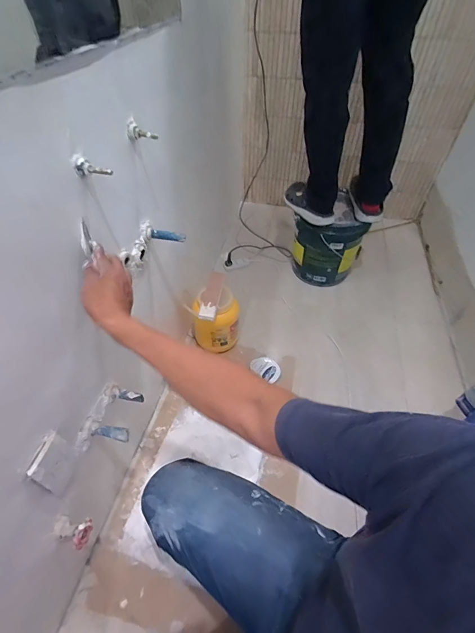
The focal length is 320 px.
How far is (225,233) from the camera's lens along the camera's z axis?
1.61 meters

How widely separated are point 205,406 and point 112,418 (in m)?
0.48

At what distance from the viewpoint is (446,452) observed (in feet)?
0.73

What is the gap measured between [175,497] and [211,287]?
63.3cm

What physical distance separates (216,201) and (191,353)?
1.24 m

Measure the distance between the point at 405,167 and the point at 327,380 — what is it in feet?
4.18

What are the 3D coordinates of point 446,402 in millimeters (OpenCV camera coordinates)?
(705, 289, 1077)

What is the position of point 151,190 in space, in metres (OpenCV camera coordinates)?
(-0.207, -0.304, 0.773)

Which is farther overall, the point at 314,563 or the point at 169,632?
the point at 169,632

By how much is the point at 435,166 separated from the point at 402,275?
0.64m

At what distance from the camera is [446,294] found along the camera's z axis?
1.32 meters

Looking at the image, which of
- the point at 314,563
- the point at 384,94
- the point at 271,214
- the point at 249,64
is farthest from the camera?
the point at 271,214

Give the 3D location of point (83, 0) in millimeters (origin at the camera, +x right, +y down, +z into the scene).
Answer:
(-217, -445, 449)

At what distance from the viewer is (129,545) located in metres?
0.78

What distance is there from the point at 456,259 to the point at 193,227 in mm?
1035

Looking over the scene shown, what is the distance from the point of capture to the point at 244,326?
1211mm

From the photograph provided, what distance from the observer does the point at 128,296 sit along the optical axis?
525 millimetres

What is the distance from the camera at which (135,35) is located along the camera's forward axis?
0.61 meters

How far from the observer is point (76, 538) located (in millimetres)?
611

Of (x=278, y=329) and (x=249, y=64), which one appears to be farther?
(x=249, y=64)

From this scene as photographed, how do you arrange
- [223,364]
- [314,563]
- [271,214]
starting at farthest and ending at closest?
1. [271,214]
2. [314,563]
3. [223,364]

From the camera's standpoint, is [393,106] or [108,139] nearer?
[108,139]

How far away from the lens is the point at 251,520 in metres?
0.54
